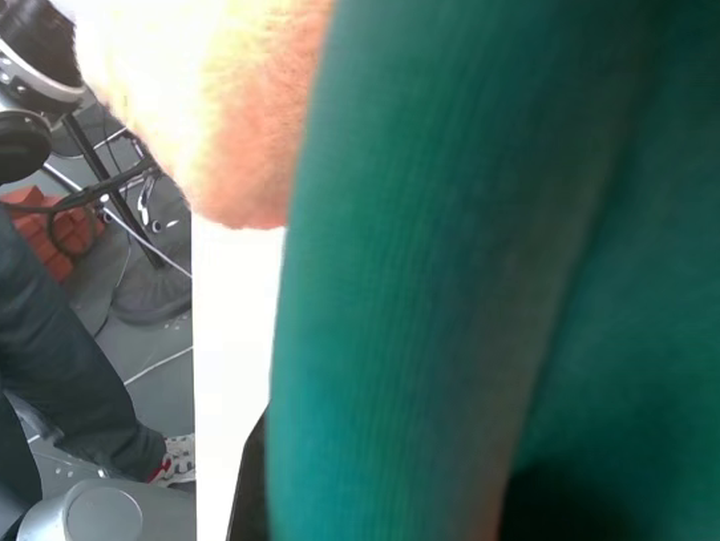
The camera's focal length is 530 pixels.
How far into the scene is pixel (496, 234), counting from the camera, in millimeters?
53 millimeters from the camera.

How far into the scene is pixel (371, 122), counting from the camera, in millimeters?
52 millimeters from the camera.

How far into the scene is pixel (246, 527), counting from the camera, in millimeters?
59 millimeters from the camera.

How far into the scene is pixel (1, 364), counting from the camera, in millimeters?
739 millimeters from the camera.

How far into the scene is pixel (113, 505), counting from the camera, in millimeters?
372 millimeters from the camera.

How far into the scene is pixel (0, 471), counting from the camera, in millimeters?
663 millimeters from the camera.

